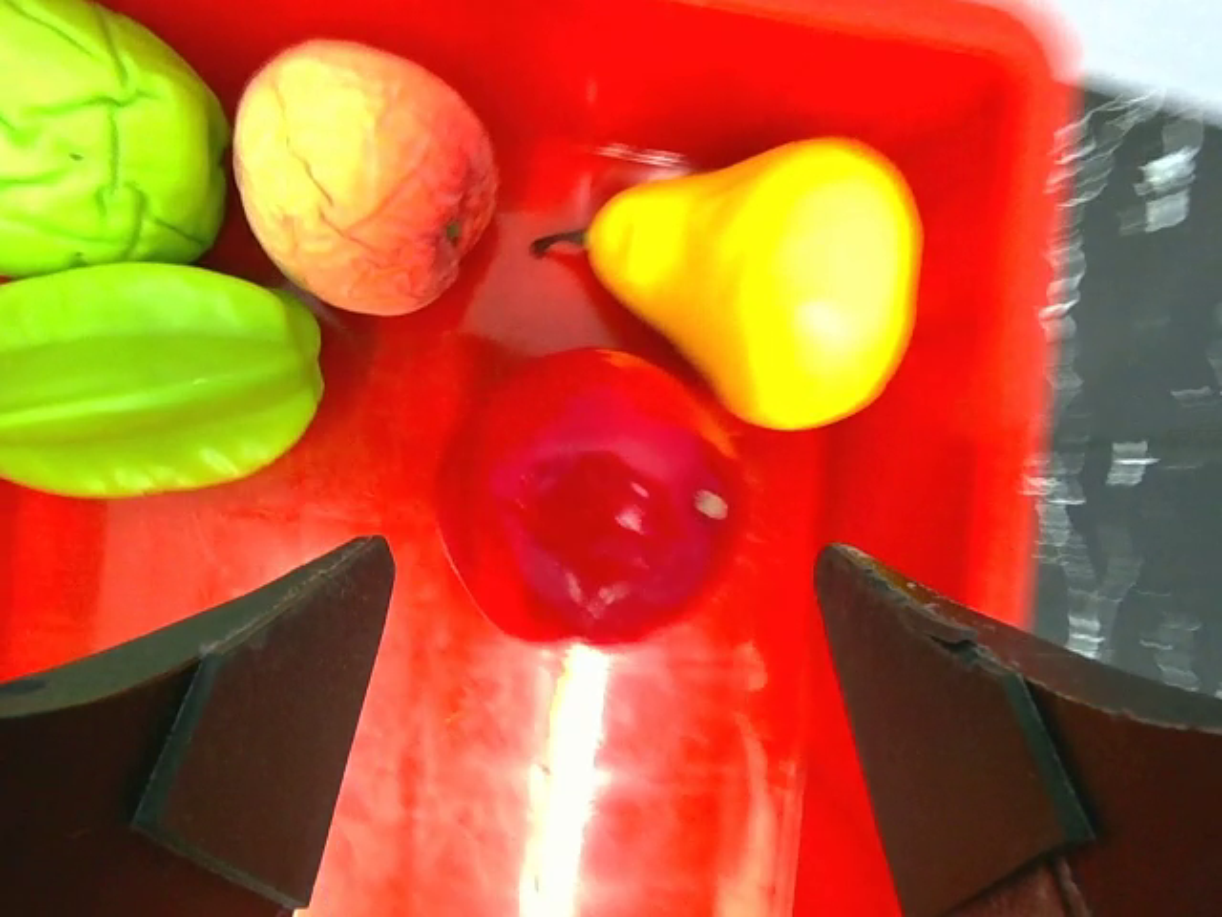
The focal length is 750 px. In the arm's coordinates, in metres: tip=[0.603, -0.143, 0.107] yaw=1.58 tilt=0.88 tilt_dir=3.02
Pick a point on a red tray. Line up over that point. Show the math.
Red tray: pixel (673, 774)
Going straight down, the gripper lands at: (599, 558)
Gap right in the image ≈ 0.036 m
Gap up in the image ≈ -0.079 m
Image right, in the arm's axes = (cos(yaw), sin(yaw)) = (cos(1.58), sin(1.58)) = (-0.009, 1.000)
Image up, in the arm's axes = (-sin(yaw), cos(yaw)) = (-1.000, -0.009)
Move = gap right × image right + gap up × image up = 0.036 × (-0.009, 1.000) + (-0.079) × (-1.000, -0.009) = (0.079, 0.037) m
Goal = tip + move = (0.603, -0.143) + (0.079, 0.037) = (0.682, -0.106) m
Distance to move = √(0.079² + 0.037²) = 0.087 m
Lined up before moving (within 0.02 m)? 0.087 ≥ 0.02, so no
